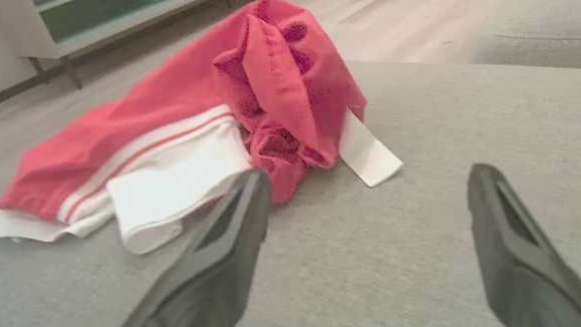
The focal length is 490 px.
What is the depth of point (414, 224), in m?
0.26
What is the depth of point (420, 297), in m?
0.21
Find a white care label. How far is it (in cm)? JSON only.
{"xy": [368, 157], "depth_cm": 31.2}
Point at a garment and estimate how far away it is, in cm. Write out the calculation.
Pixel: (244, 102)
Edges: (70, 233), (338, 54)
Size in pixels = √((338 - 70)² + (233 - 54)²) = 322 px
True size ≈ 21.4 cm
Depth = focal length × true size / size in pixels = 490 × 21.4 / 322 = 32.6 cm
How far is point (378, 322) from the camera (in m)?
0.21
